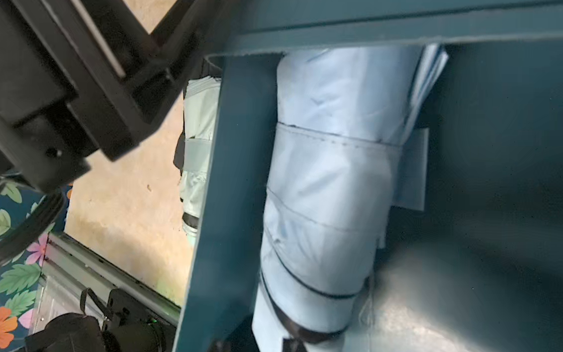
Comparing the open top drawer at [218, 185] with the light blue umbrella at [326, 195], the nearer to the camera is the light blue umbrella.
From where the picture was taken, the surface at [483, 136] is about 14 cm away.
Depth-wise, of the surface at [51, 18] and the surface at [355, 241], the nearer is the surface at [51, 18].
Between the surface at [436, 182] and the surface at [124, 233], the one closer to the camera is the surface at [436, 182].
The surface at [552, 137] has a depth from the camera of 13 cm.
The surface at [96, 300] has a depth from the camera of 46 cm.
Between the light blue umbrella at [326, 195] and the open top drawer at [218, 185], the distance is 5 cm.
